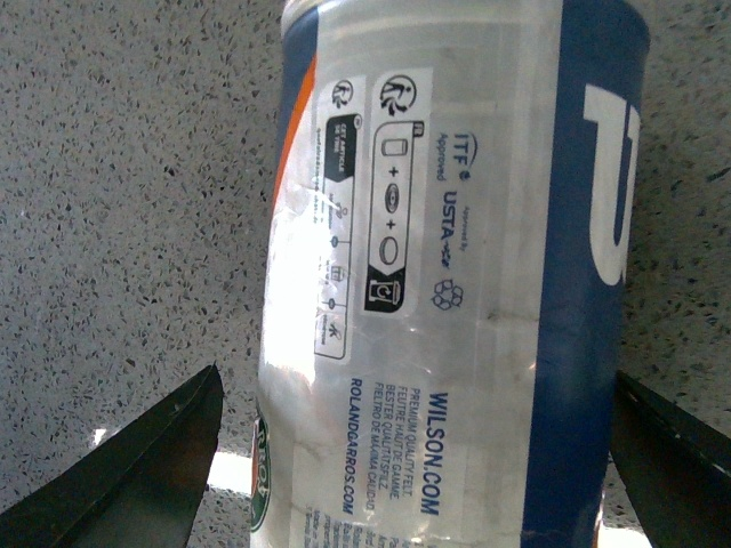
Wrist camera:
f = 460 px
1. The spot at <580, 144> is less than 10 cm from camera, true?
Yes
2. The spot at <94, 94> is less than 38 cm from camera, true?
Yes
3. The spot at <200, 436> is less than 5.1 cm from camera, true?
No
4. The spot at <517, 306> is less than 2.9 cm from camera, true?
No
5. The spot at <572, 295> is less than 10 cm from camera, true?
Yes
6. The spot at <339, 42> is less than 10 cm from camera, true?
Yes
